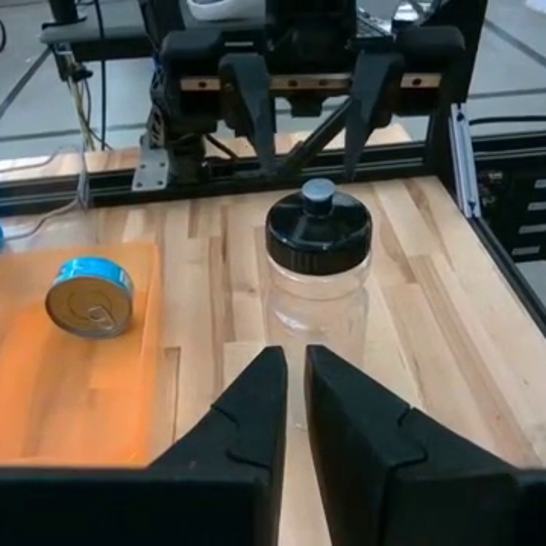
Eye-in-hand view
**Question:** How about the small can, does it exceed 3 cm across?
**Answer:** yes

**Question:** What's the depth of the small can in this frame?
**Answer:** 48.3 cm

**Question:** How far away from the viewer does the orange tray sit?
**Answer:** 46.8 cm

